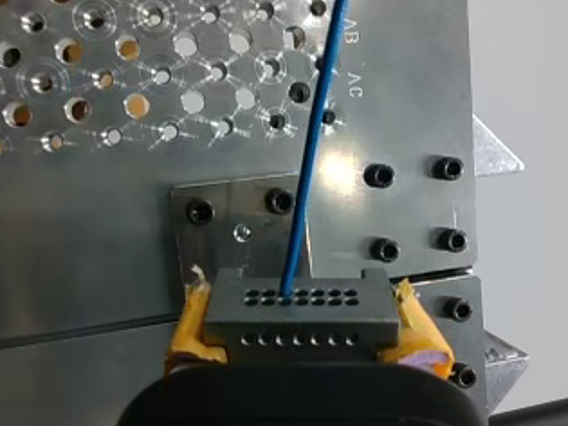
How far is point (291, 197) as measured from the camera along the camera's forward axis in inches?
8.09

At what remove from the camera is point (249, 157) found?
0.208m

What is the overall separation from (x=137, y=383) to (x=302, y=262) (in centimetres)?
7.8

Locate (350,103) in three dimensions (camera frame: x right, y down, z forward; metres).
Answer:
(0.026, -0.043, 0.214)

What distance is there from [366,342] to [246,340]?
0.97 inches

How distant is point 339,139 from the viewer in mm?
215

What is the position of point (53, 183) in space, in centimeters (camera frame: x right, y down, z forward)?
(-8.2, -1.0, 19.5)

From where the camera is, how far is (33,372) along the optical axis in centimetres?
20.0

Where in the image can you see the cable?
[311, 168]

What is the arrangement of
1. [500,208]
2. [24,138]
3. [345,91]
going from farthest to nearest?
[500,208] > [345,91] > [24,138]

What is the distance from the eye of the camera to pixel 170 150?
7.94 inches

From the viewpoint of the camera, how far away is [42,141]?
0.193 meters

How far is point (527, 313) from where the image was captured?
282mm

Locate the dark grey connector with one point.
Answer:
[300,313]

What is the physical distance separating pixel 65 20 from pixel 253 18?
65mm

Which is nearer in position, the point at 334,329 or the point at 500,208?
the point at 334,329

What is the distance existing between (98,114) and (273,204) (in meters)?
0.070

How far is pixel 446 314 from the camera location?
0.231 metres

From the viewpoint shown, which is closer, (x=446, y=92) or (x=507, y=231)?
(x=446, y=92)
